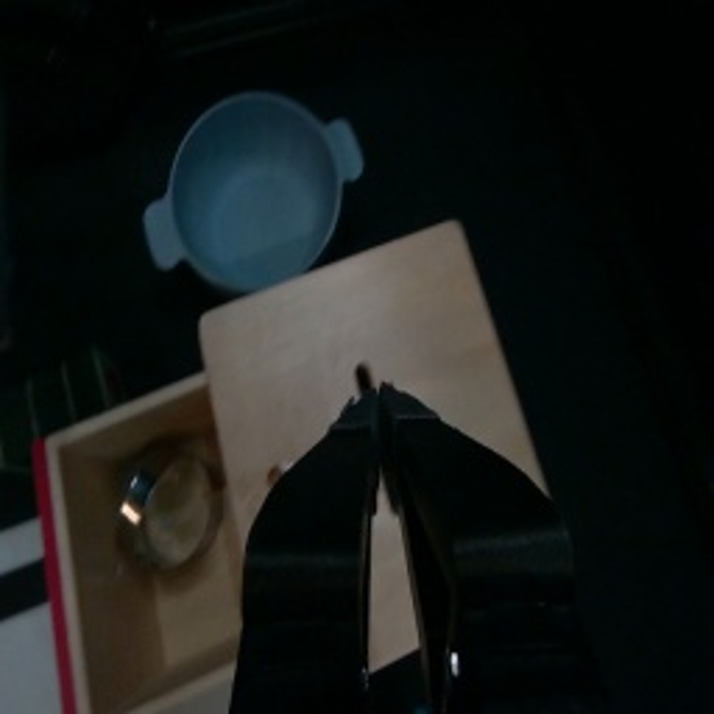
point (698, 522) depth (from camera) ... 34.3 cm
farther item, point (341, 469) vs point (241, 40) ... Point (241, 40)
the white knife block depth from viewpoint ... No white knife block in this image
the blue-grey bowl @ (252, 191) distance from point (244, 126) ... 3.6 cm
